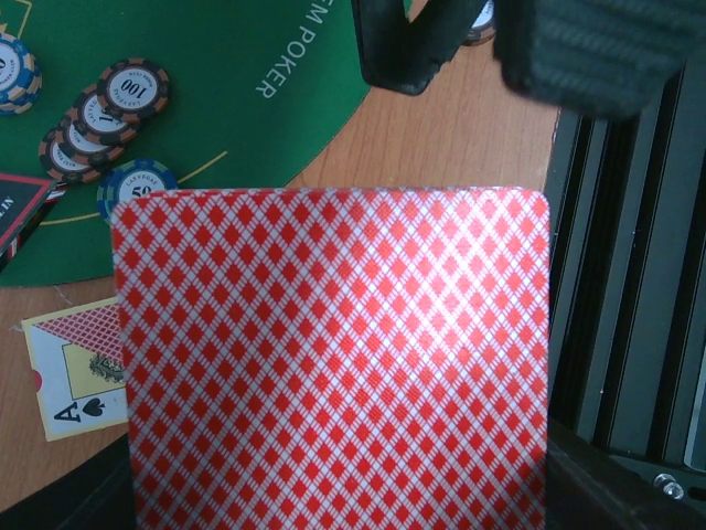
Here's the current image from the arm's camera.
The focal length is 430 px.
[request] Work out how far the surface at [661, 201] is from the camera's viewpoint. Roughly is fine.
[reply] 9 in
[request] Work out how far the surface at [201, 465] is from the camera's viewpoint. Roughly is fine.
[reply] 3 in
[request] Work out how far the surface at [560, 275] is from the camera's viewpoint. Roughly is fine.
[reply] 10 in
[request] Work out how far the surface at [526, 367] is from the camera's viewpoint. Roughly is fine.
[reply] 3 in
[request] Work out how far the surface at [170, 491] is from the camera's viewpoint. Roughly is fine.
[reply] 3 in
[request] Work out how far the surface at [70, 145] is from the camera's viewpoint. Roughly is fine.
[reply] 9 in
